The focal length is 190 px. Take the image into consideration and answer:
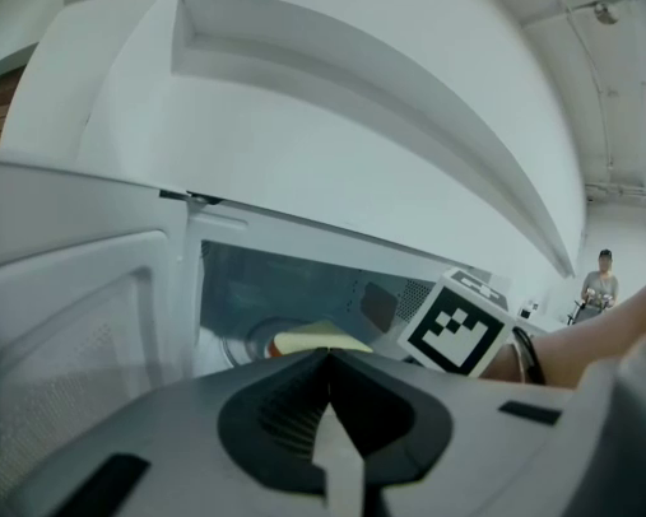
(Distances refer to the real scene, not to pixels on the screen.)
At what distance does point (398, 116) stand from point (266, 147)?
41.7 cm

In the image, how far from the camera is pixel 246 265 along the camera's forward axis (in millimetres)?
394

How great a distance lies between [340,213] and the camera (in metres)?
0.517

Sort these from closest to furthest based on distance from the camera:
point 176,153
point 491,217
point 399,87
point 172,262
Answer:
point 172,262, point 176,153, point 399,87, point 491,217

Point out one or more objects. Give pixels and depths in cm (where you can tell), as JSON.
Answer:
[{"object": "person", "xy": [596, 280]}, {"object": "bread", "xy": [315, 340], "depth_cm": 27.8}]

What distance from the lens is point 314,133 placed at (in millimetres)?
449

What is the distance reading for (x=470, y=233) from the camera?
691mm

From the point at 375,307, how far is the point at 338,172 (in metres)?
0.359

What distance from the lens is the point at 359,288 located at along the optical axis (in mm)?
419

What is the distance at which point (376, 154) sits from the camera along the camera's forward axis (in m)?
0.507

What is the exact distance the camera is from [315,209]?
1.624 ft

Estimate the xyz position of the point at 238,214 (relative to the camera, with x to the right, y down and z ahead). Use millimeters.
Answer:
(-62, -32, 134)

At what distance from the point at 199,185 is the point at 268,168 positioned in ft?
0.565

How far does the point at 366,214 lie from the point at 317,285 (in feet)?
0.830

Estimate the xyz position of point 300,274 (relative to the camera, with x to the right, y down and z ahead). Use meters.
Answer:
(-0.052, 0.036, 0.433)

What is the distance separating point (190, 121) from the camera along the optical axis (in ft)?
1.177

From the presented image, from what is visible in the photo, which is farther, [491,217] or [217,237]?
[491,217]

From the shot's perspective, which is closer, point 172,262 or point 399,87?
point 172,262
